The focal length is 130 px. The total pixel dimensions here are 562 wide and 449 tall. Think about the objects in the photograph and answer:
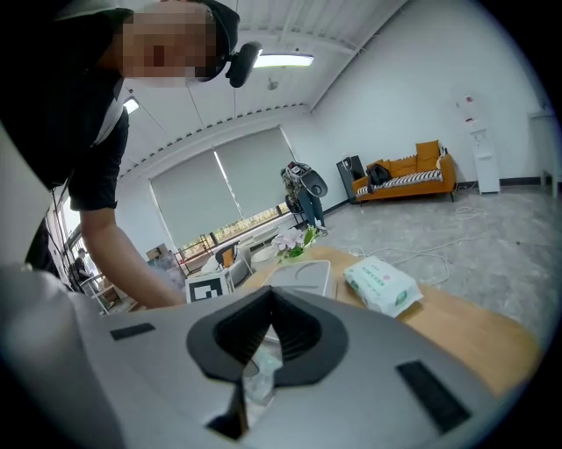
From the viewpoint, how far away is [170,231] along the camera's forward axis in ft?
9.059

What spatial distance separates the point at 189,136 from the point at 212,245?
2652 millimetres

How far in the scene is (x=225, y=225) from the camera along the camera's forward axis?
3.026 metres

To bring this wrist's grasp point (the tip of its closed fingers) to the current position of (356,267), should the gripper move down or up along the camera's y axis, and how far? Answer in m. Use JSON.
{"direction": "down", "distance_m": 0.070}

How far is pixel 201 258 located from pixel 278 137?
11.892 ft

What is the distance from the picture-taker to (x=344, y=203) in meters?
3.405

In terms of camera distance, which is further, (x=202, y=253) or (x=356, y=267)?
(x=202, y=253)

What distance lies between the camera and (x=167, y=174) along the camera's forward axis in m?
2.622

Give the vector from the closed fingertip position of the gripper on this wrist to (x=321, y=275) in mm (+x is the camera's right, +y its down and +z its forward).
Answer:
(142, 90, 233)

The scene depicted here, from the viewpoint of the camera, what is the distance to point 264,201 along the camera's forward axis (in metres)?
3.156

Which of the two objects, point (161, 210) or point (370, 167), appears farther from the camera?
point (161, 210)

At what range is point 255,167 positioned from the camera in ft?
9.979

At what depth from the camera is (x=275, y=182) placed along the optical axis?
316.4 cm

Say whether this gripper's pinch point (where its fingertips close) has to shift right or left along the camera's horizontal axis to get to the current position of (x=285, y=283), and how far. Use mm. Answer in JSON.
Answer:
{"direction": "right", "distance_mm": 47}

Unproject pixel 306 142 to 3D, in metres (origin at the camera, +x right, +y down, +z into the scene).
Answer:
(0.897, -2.153, 3.110)

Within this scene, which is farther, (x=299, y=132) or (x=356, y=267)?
(x=299, y=132)

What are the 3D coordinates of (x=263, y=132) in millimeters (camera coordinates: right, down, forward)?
(-227, -2345, 3005)

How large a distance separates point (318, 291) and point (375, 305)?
13.3 cm

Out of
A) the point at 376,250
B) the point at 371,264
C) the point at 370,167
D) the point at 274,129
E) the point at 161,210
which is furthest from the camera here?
the point at 274,129

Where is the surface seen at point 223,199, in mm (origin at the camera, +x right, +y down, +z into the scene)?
(-1147, -576, 2959)

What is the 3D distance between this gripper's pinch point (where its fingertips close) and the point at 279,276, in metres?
0.349

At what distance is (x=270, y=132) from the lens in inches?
119.67

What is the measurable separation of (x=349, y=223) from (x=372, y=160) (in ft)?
5.258

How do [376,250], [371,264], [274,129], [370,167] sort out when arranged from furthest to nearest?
[274,129], [370,167], [376,250], [371,264]

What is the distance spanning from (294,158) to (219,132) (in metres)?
1.905

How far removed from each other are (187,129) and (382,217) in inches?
155.49

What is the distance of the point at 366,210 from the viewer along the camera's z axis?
2.195 m
